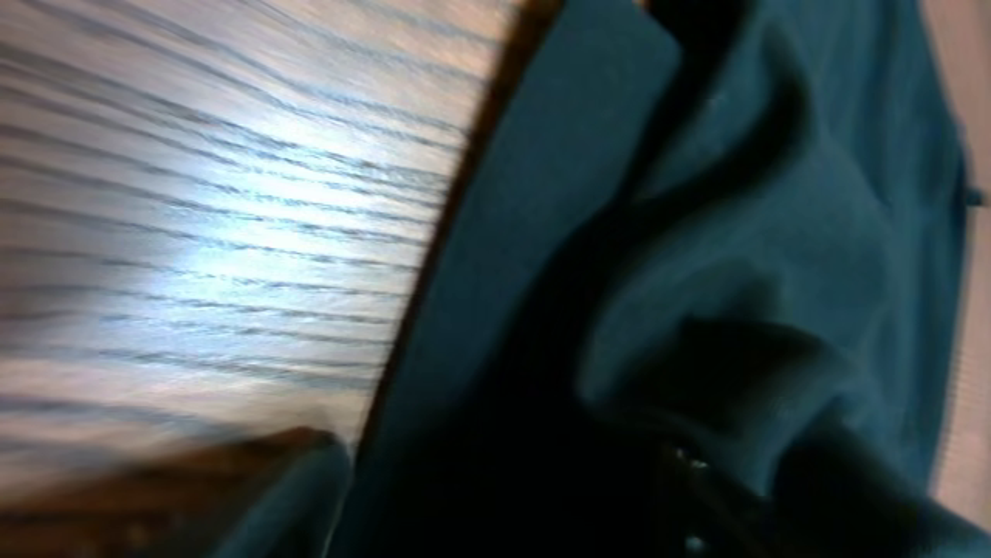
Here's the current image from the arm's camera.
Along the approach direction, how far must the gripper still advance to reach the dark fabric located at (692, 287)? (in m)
Approx. 0.059 m
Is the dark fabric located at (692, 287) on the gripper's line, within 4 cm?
No
